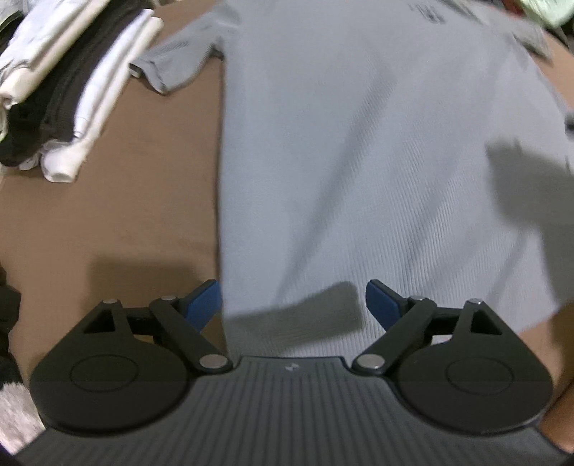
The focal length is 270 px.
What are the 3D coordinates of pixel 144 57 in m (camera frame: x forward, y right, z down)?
(0.323, -0.240, -0.293)

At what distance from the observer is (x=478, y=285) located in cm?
16.0

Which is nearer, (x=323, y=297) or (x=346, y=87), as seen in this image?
(x=323, y=297)

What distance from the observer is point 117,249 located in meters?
0.20

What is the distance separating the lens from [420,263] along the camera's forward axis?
17.1cm

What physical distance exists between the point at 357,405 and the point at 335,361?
1.7 centimetres

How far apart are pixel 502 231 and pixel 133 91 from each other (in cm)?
47.8

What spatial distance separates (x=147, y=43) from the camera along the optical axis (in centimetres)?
35.9

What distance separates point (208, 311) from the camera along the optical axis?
121 millimetres

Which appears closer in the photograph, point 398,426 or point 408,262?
point 398,426

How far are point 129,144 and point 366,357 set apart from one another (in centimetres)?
31.1

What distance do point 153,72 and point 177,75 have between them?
0.06m

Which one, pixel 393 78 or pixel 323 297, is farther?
pixel 393 78

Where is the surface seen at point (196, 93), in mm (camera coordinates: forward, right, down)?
(276, -112, -170)

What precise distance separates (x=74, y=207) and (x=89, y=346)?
0.842 feet

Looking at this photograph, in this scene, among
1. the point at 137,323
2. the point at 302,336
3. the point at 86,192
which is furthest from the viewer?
the point at 86,192

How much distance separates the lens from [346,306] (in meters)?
0.17

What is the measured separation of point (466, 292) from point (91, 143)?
17.16 inches

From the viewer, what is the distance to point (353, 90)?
0.24 metres

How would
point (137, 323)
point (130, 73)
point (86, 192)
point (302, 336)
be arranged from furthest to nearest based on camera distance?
1. point (130, 73)
2. point (86, 192)
3. point (302, 336)
4. point (137, 323)

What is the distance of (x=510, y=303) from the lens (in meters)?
0.15

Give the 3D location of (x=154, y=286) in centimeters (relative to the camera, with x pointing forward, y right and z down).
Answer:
(18.7, -10.5, 4.1)

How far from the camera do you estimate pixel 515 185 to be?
186mm
